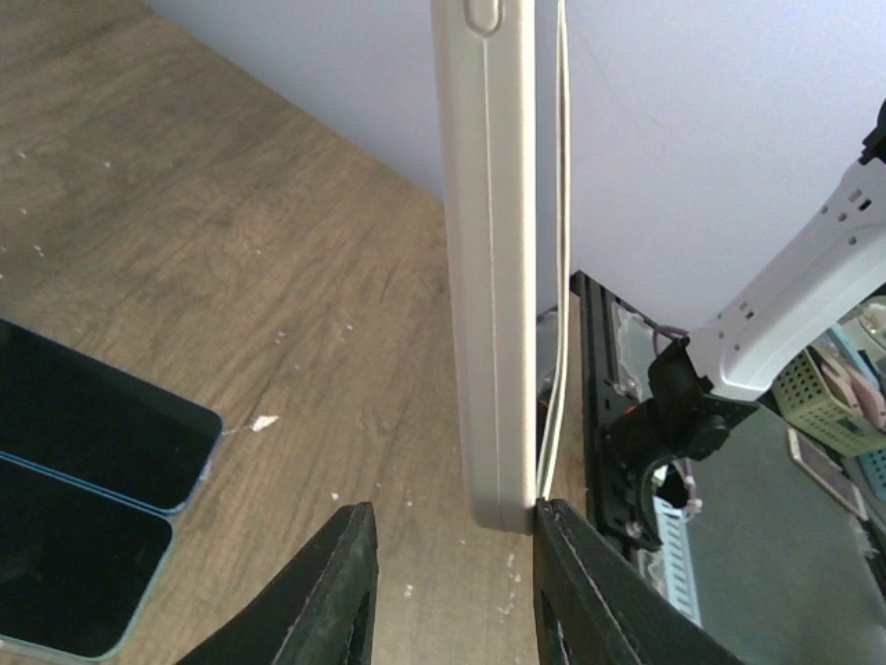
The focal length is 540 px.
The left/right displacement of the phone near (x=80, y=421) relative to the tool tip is 0.204 metres left.
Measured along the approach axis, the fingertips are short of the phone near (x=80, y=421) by 0.178 metres.
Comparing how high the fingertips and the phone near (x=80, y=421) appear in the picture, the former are lower.
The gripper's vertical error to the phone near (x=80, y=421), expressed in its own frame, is 0.096 metres down.
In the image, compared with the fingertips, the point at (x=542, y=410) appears higher.
